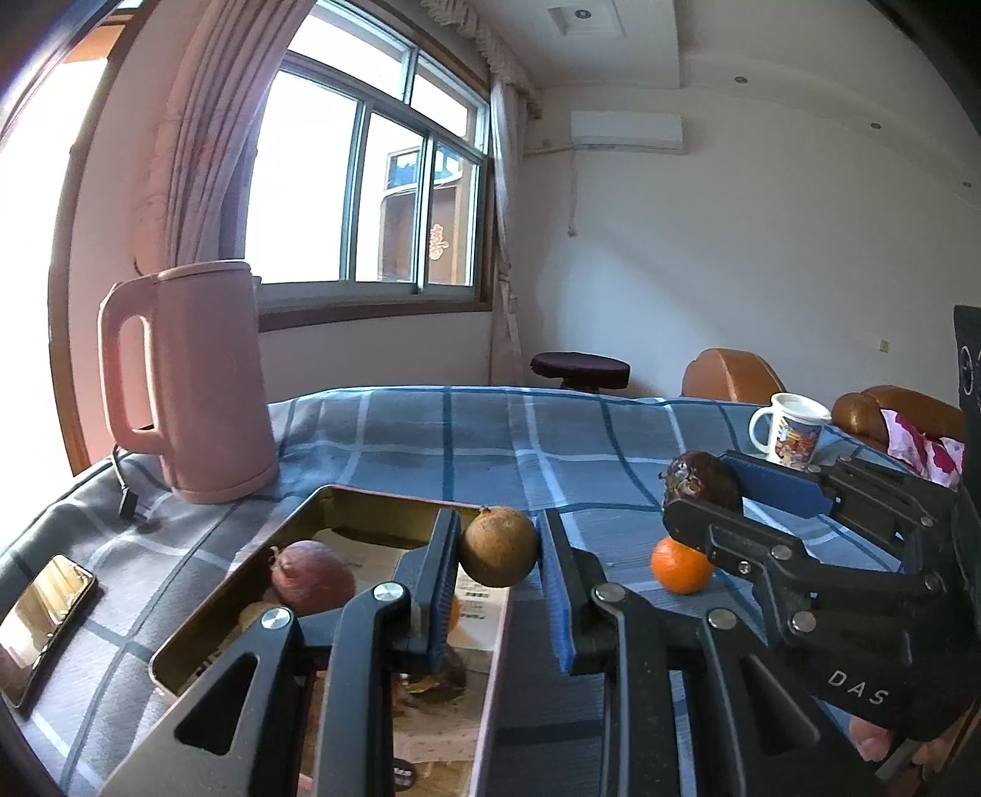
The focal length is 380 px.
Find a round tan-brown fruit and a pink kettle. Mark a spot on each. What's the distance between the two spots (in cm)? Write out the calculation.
Round tan-brown fruit: pixel (498, 546), depth ≈ 10.1 cm
Pink kettle: pixel (209, 435), depth ≈ 27.8 cm
Gap in the image plane ≈ 26.8 cm
Depth gap = 27.8 − 10.1 = 17.7 cm
Straight-line distance = √(gap in the image plane² + depth gap²) = √(26.8² + 17.7²) = 32.1 cm
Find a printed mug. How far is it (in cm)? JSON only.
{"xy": [798, 419], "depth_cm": 38.1}
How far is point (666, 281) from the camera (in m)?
2.219
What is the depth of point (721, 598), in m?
0.214
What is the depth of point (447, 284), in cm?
209.6
